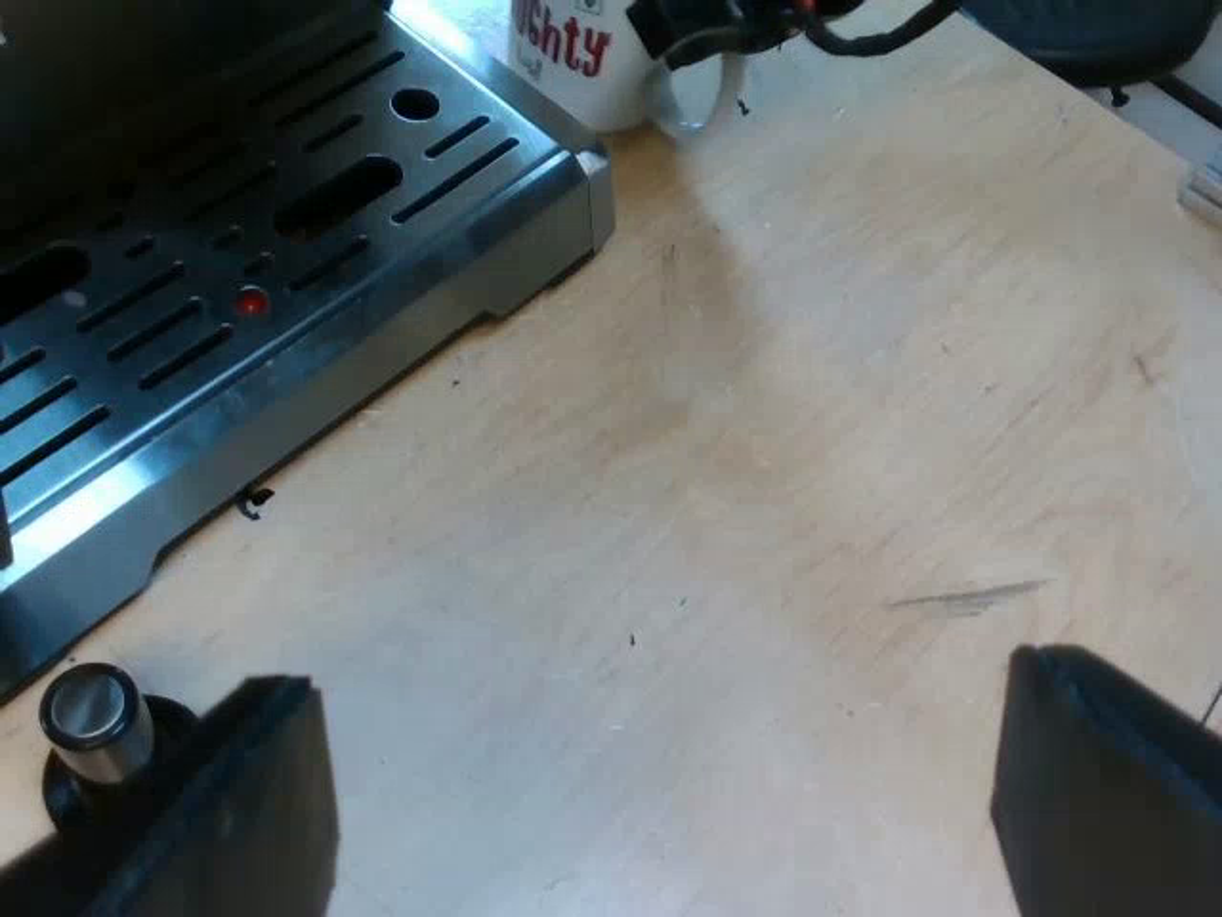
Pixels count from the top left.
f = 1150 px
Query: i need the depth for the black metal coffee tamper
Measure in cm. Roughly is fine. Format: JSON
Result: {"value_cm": 30}
